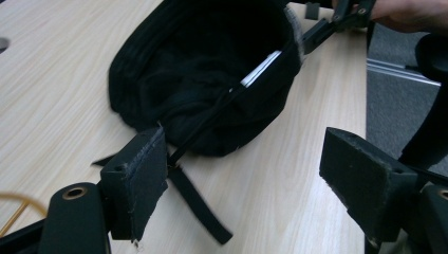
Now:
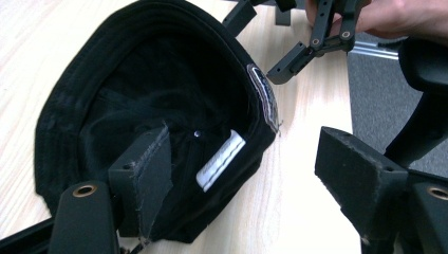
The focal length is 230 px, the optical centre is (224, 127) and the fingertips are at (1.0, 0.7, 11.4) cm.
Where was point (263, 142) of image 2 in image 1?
[291, 62]
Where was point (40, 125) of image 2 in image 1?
[112, 68]
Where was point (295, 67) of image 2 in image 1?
[318, 38]
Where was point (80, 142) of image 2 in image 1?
[138, 87]
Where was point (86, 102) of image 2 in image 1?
[146, 57]
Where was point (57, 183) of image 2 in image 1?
[125, 105]
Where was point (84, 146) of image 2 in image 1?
[139, 91]
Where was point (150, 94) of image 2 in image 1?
[195, 59]
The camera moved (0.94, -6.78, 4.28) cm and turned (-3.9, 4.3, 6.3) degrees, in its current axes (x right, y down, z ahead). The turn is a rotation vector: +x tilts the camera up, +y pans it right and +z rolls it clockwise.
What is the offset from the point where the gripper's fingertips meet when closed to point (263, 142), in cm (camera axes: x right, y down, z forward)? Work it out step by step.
In image 1: (291, 62)
Lens distortion: small
Without the rotation = (291, 62) rotated by (3.9, -4.3, -6.3) degrees = (266, 40)
Parallax in y = 40 - 142 = -102 px
Pixels from centre = 40 - 127 = -87 px
Depth = (focal length * move down - pixels from centre * move ahead) / parallax = (230 * (-6.78) - (-87) * 4.28) / (-102) = (-1559.4 - (-372.36)) / (-102) = -1187.04 / (-102) = 11.6 cm
Right of the camera = (x - centre x) * depth / focal length = (263 - 224) * 11.6 / 230 = 2.0 cm
Down from the camera = (y - centre y) * depth / focal length = (142 - 127) * 11.6 / 230 = 0.8 cm
From the fingertips = (right, down, depth) - fingertips = (2.0, 0.8, 11.6) - (1.0, 0.7, 11.4) = (1.0, 0.1, 0.2) cm
Would the fingertips close on that exact spot? yes
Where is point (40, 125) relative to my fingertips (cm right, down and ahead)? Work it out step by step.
In image 1: (112, 68)
Lens distortion: small
Without the rotation = (112, 68) rotated by (3.9, -4.3, -6.3) degrees = (80, 63)
Parallax in y = 63 - 125 = -62 px
Pixels from centre = 63 - 127 = -64 px
Depth = (focal length * move down - pixels from centre * move ahead) / parallax = (230 * (-6.78) - (-64) * 4.28) / (-62) = (-1559.4 - (-273.92)) / (-62) = -1285.48 / (-62) = 20.7 cm
Right of the camera ~ -16.7 cm
Down from the camera ~ -0.2 cm
From the fingertips = (right, down, depth) - fingertips = (-16.7, -0.2, 20.7) - (1.0, 0.7, 11.4) = (-17.7, -0.9, 9.3) cm
Would the fingertips close on that exact spot? no
